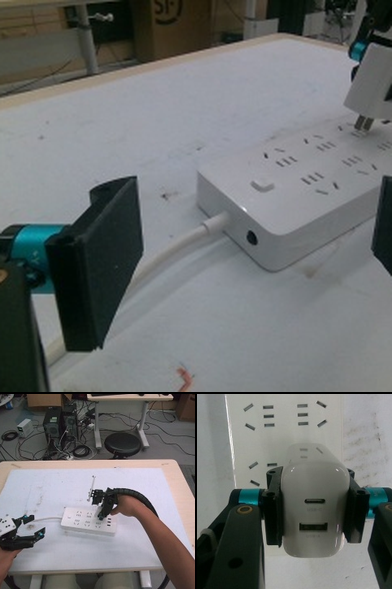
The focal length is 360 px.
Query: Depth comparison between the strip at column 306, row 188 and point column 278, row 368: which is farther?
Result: strip at column 306, row 188
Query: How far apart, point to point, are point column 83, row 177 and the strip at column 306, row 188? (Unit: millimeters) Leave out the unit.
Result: 175
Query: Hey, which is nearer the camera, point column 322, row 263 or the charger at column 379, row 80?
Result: point column 322, row 263
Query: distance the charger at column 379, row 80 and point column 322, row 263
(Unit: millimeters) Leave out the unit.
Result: 142
